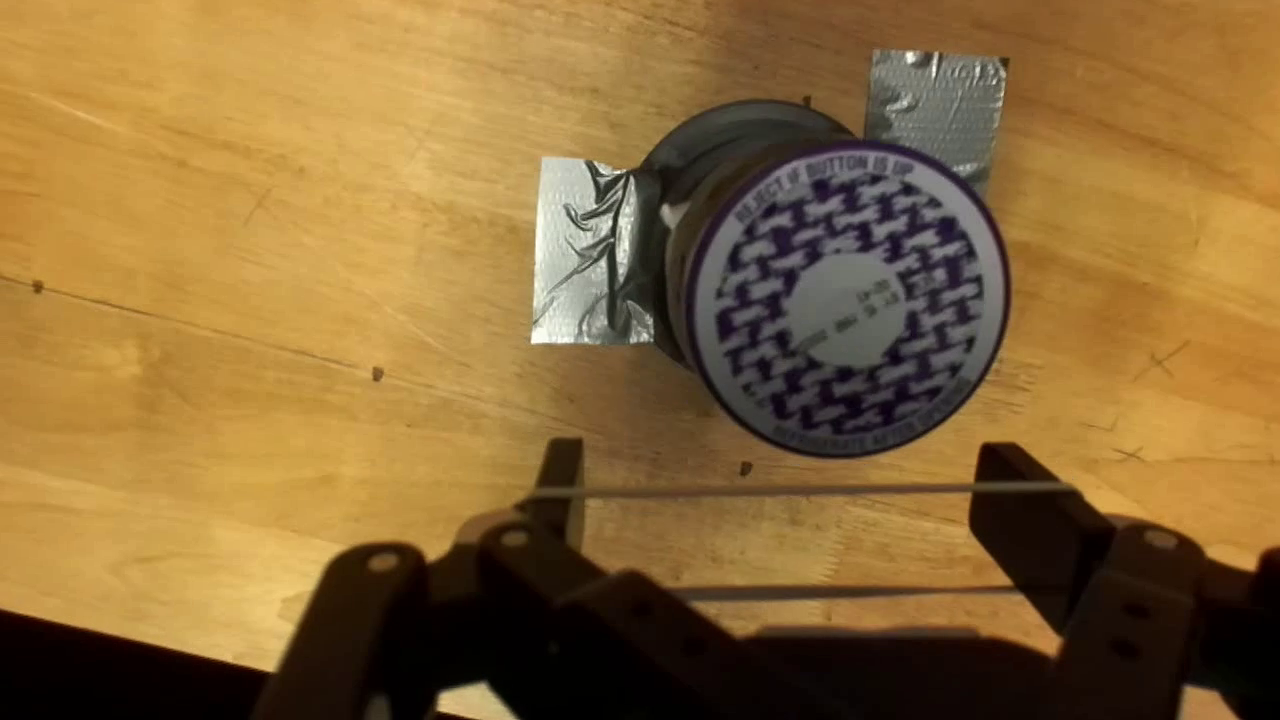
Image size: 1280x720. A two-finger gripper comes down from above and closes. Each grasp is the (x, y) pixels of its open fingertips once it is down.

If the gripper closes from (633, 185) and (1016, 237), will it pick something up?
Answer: Yes

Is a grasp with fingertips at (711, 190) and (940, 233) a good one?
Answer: No

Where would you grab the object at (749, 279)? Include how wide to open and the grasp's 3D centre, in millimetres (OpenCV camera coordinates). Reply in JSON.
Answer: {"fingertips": [[712, 432], [922, 120]], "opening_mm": 86, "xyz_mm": [39, -19, 173]}

